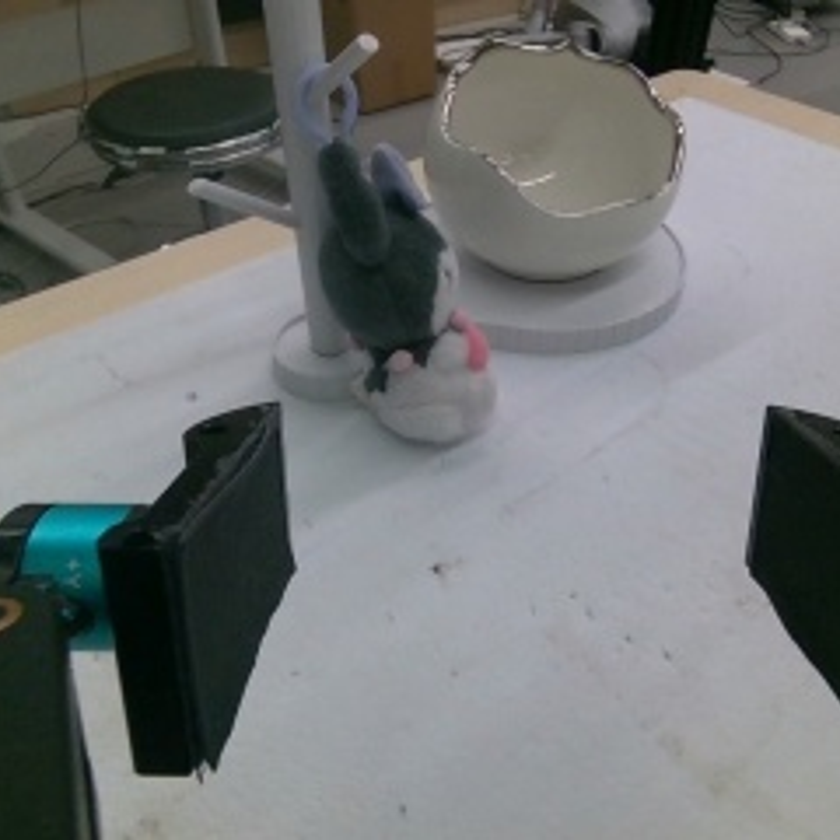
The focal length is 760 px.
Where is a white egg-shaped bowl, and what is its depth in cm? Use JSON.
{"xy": [554, 159], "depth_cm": 44.5}
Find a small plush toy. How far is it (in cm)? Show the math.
Position in the image: (390, 264)
Endpoints: (354, 152), (444, 443)
Apparent size = sqrt((444 - 354)^2 + (443 - 152)^2) = 305 px
Actual size: about 12.4 cm
Depth = focal length * actual size / apparent size = 760 * 12.4 / 305 = 30.9 cm
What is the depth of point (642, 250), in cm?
44.0
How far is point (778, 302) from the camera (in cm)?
42.8
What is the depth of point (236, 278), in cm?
44.0
